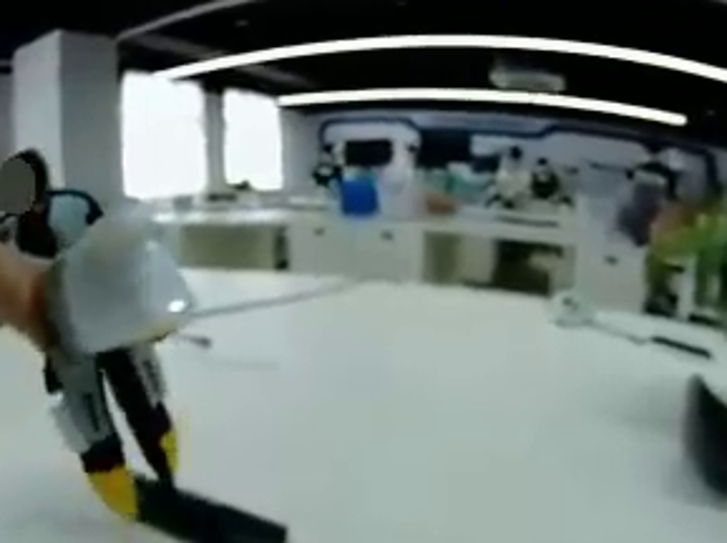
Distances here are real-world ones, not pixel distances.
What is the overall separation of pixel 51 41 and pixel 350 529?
408.7 centimetres

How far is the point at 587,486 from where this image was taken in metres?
0.380

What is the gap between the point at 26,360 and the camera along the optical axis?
644mm

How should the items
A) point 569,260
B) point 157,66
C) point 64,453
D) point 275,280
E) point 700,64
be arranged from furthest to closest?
point 157,66, point 700,64, point 569,260, point 275,280, point 64,453

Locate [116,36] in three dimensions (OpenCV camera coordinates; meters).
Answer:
(-1.865, -2.007, 3.677)

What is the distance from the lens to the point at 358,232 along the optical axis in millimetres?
2844

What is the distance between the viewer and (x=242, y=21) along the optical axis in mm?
4212

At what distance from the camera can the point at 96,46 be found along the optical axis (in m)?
3.499

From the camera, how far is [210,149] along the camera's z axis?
17.353ft

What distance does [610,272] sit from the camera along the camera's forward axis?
2.467 metres

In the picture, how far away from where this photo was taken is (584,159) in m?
5.222

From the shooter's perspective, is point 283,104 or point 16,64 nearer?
point 16,64

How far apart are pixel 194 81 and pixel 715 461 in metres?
5.611

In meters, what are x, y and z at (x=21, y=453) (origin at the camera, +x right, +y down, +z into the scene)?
(-0.315, 0.154, 0.395)

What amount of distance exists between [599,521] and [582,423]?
17.5cm

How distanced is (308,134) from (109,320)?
18.095 ft

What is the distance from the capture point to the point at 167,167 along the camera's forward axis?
4846mm

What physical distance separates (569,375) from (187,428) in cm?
46.4

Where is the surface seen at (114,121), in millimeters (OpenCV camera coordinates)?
(-1888, -1272, 3775)

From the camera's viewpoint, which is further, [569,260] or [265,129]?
[265,129]

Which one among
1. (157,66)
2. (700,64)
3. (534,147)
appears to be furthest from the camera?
(534,147)

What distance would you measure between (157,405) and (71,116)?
3806mm

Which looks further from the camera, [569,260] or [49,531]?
[569,260]
